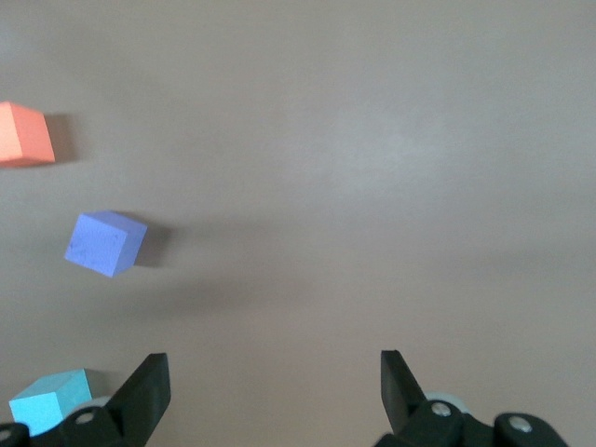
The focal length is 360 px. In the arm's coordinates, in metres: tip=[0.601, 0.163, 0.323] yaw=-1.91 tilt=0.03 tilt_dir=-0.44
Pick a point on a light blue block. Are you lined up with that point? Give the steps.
Light blue block: at (50, 398)
Going straight down, the gripper lands at: (289, 246)
Error right in the image ≈ -0.293 m
Error up in the image ≈ -0.171 m
Image right, in the arm's axes = (cos(yaw), sin(yaw)) = (cos(-1.91), sin(-1.91)) = (-0.333, -0.943)
Image up, in the arm's axes = (-sin(yaw), cos(yaw)) = (0.943, -0.333)
Move = error right × image right + error up × image up = -0.293 × (-0.333, -0.943) + (-0.171) × (0.943, -0.333) = (-0.064, 0.333) m
New position = tip + move = (0.601, 0.163) + (-0.064, 0.333) = (0.537, 0.496) m
Distance to move = √((-0.064)² + 0.333²) = 0.339 m
Lined up (within 0.02 m)? 0.339 ≥ 0.02, so no
